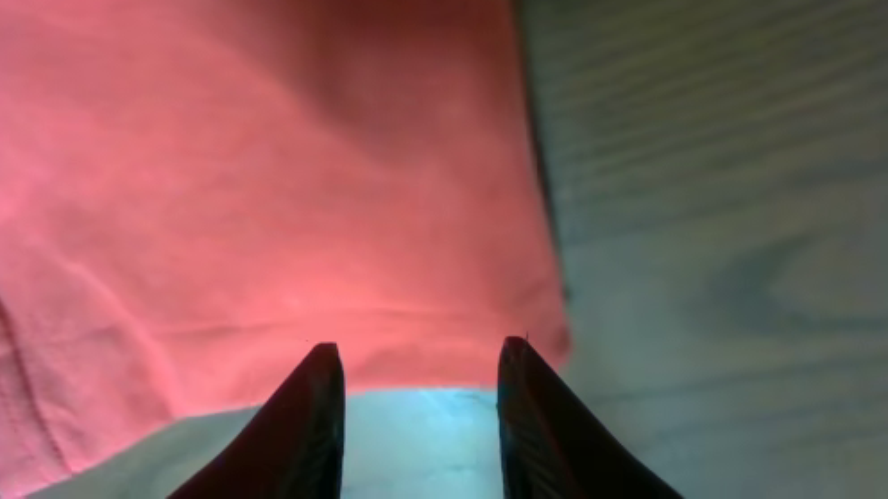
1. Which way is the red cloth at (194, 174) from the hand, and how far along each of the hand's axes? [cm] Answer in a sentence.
To land the fingertips on the red cloth, translate the gripper 6.3 cm left, 0.3 cm up and 7.6 cm forward.
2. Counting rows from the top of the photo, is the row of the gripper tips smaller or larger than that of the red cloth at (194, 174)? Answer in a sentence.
The row number is larger for the gripper tips.
